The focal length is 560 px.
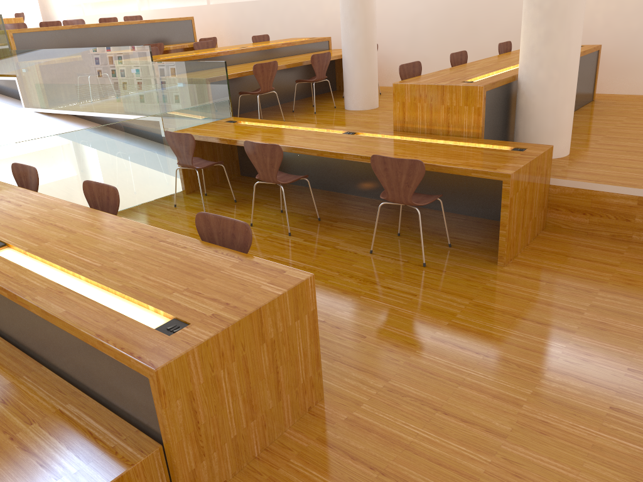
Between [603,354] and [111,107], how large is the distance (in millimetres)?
6057

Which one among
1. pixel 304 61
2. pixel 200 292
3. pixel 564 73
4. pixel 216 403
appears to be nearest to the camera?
pixel 216 403

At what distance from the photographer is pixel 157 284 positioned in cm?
221

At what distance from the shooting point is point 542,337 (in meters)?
2.75

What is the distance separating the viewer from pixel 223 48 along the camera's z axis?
7.46 metres

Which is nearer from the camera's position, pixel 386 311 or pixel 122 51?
pixel 386 311

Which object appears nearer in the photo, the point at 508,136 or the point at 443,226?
the point at 443,226

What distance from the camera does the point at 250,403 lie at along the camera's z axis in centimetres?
205

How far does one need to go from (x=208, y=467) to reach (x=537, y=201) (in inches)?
110

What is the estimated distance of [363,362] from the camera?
2657 millimetres

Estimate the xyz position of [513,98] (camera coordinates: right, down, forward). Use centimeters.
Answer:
(155, -115, 450)

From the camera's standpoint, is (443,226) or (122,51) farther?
(122,51)

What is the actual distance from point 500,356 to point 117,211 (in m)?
2.25

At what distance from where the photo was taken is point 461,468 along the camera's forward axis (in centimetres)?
202

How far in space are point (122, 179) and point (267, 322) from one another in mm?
3435

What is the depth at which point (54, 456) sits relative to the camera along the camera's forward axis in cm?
180

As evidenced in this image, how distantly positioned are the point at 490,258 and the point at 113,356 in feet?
8.31

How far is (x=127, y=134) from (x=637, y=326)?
4145mm

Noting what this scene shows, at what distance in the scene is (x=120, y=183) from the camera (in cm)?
496

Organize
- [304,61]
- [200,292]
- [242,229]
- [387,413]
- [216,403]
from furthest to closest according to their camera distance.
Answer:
[304,61]
[242,229]
[387,413]
[200,292]
[216,403]

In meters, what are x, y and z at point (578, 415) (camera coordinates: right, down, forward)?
(1.03, 0.70, 2.23)

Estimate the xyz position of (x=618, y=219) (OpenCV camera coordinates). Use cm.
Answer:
(197, -14, 370)

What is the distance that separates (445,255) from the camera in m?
3.71
